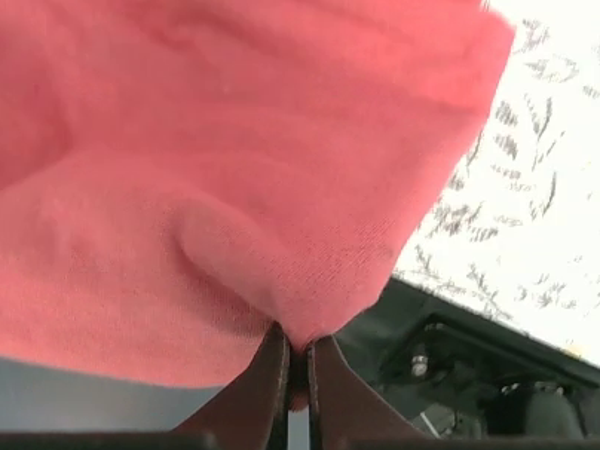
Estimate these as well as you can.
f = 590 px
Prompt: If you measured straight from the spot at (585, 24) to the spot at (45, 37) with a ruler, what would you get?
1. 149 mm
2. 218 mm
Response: 2

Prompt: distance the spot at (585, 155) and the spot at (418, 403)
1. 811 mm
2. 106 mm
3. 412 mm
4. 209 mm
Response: 4

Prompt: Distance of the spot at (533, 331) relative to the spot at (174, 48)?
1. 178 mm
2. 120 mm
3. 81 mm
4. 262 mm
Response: 4

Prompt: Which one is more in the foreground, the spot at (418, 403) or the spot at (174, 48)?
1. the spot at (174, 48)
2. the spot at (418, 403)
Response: 1

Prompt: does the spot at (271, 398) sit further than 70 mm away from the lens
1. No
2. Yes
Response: 2

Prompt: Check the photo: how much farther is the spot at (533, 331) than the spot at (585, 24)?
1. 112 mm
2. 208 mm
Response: 1

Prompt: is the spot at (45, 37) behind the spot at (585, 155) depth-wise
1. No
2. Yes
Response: 1

